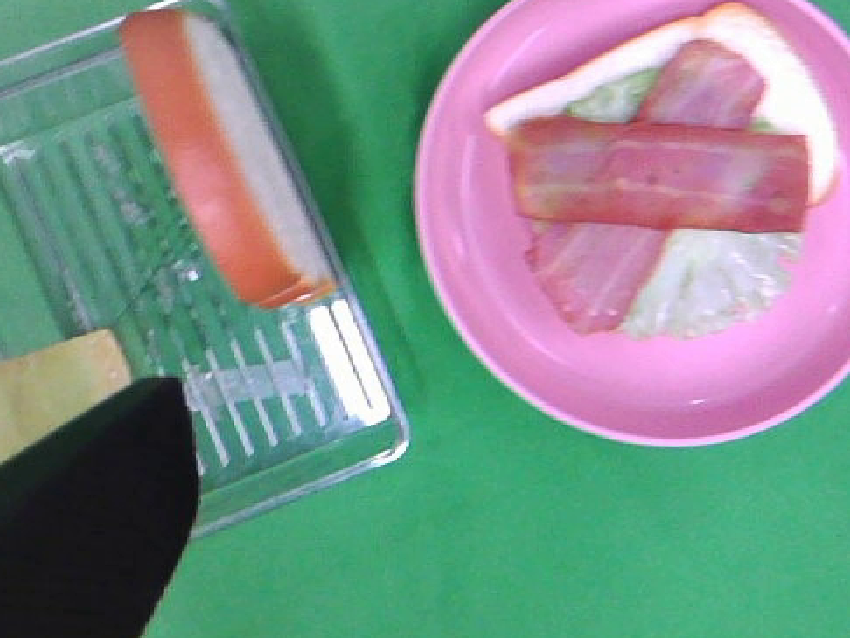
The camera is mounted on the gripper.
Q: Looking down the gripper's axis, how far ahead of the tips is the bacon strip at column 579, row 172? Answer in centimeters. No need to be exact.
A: 24
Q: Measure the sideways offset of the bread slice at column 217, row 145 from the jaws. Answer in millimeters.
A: left by 87
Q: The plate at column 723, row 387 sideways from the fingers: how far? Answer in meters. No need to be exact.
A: right by 0.09
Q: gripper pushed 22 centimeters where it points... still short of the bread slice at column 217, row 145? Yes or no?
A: no
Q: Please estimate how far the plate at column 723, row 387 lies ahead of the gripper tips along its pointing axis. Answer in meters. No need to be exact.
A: 0.22
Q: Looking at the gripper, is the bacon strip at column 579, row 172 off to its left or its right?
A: right
